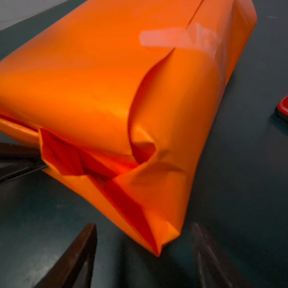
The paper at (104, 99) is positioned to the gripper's left.
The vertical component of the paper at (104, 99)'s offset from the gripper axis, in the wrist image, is 7.1 centimeters up.
